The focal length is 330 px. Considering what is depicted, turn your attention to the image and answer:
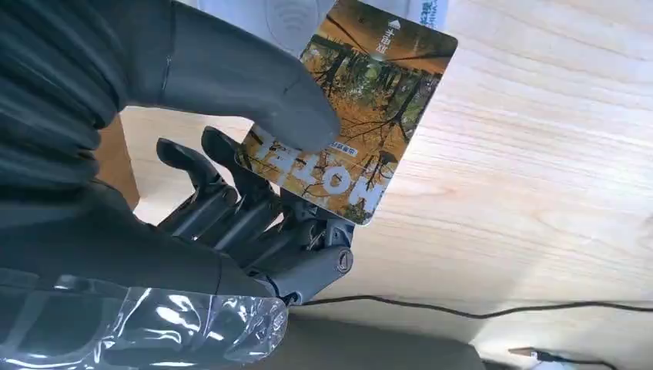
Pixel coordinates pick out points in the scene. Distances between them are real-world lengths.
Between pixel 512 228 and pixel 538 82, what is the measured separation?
0.138 m

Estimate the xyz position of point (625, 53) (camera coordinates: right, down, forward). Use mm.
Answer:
(167, -75, 184)

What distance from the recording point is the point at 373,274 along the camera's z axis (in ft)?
1.143

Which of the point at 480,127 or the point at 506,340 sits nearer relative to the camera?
the point at 480,127

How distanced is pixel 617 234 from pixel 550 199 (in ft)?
0.264

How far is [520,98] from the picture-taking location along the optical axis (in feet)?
0.681

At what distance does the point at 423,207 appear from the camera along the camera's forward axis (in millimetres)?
280

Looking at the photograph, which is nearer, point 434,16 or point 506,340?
point 434,16

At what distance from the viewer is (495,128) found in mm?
224

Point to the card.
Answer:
(349,108)

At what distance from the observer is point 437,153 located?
24.1 cm

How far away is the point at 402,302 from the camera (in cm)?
37.1

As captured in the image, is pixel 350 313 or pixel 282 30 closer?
pixel 282 30

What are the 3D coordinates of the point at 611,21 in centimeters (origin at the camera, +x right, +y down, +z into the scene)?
(15.0, -8.7, 17.4)

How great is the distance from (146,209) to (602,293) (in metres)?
0.462

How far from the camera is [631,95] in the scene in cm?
20.0

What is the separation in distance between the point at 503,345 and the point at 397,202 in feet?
0.983

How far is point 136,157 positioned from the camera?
267 mm
